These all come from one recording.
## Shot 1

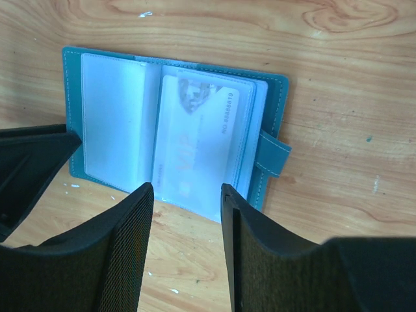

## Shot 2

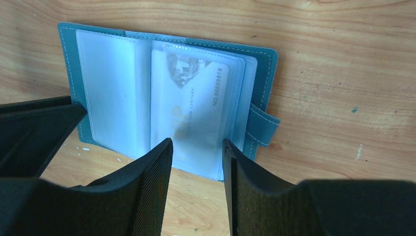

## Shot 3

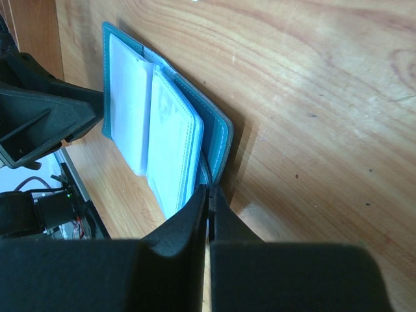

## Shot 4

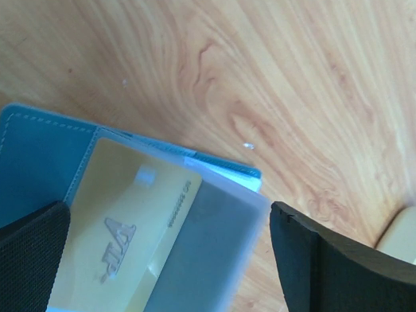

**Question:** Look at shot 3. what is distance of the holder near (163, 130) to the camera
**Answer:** about 17.0 cm

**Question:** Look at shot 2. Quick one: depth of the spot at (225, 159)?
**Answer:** about 11.9 cm

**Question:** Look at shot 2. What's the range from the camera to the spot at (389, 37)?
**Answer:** about 11.0 cm

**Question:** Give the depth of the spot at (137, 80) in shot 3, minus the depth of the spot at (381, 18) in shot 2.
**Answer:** 7.6 cm

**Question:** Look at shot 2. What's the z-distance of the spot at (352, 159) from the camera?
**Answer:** about 13.7 cm

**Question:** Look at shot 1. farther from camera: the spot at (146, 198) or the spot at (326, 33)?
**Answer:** the spot at (326, 33)

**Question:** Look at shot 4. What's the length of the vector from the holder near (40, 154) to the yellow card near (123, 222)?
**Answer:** about 5.1 cm

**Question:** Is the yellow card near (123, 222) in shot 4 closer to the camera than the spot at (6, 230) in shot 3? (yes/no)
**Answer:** yes

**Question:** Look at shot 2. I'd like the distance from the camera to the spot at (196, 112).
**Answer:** about 14.3 cm

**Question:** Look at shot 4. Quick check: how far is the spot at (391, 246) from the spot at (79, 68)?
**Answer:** about 39.1 cm

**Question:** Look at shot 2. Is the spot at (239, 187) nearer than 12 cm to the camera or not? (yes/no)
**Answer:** yes

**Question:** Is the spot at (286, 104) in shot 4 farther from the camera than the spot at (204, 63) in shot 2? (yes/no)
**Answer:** yes

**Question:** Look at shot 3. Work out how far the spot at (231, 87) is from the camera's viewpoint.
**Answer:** about 13.4 cm

